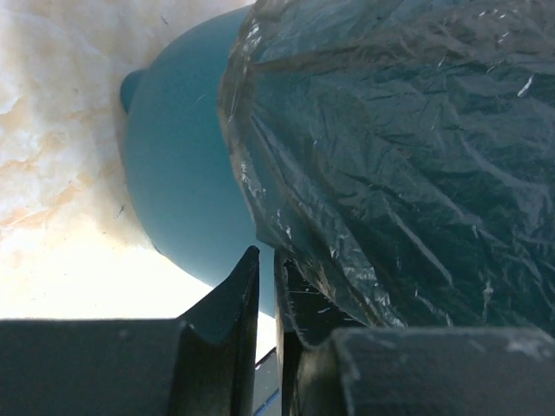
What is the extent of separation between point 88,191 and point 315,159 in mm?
194

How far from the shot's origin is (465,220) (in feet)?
0.33

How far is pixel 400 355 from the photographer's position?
0.04 metres

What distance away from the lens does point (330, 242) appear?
0.12 m

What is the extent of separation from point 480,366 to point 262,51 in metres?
0.11

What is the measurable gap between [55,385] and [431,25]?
0.370 feet

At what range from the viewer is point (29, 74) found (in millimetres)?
213

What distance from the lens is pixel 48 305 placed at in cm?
24.1

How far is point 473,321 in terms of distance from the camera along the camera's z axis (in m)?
0.10

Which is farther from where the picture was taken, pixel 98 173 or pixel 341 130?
pixel 98 173

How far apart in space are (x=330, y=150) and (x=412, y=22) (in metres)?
0.04

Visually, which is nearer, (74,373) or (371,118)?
(74,373)

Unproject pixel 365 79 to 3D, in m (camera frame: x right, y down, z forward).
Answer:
(0.025, -0.037, 0.108)

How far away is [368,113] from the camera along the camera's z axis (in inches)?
4.28

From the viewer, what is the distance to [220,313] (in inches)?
3.37

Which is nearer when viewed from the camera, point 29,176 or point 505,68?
point 505,68

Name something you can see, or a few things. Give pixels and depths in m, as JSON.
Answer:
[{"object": "trash bin", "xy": [179, 191], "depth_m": 0.201}, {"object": "trash bag", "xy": [448, 155], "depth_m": 0.101}]

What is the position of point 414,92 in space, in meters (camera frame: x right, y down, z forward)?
(0.038, -0.032, 0.104)
